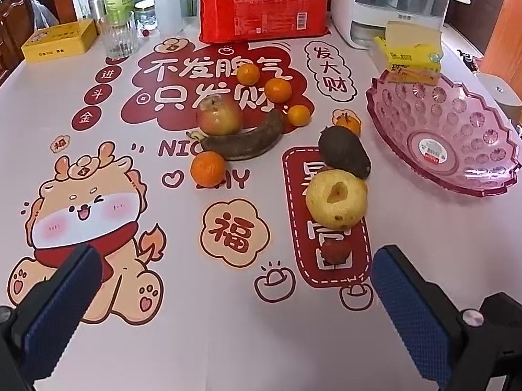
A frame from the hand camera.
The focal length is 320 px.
Q: Which side of the image is free of the yellow box at pixel (58, 40), left or right?
A: right
Q: Stretching a string straight from the camera to each, which of the small red fruit at pixel (335, 250) or the yellow tissue pack needs more string?
A: the yellow tissue pack
Q: A hand reaching in from which edge of the photo is less likely to knock the dark avocado, right or left?
A: left
Q: If the gripper drifted off the small red fruit at pixel (335, 250) and ended up over the red-green apple, which way did it drift, right or left?
A: left
Q: From the viewpoint of someone looking out from the camera, is the dark avocado on their right or left?
A: right
Q: If I flick the yellow tissue pack sideways toward whichever left-or-right border of the image is farthest, does it go right or left?
A: left
